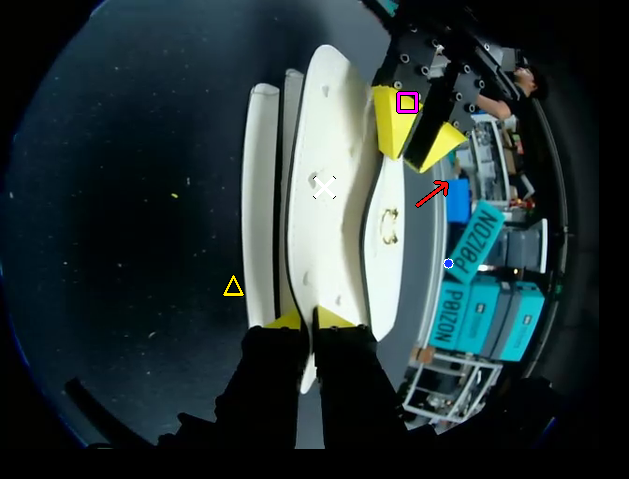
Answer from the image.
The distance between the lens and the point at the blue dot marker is 28 in.
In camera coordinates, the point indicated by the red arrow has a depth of 28 in.
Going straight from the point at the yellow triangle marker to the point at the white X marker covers 3 in.
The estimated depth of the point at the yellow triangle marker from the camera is 4 in.
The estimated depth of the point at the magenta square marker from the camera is 3 in.
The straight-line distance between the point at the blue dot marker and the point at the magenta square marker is 34 in.
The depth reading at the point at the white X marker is 4 in.
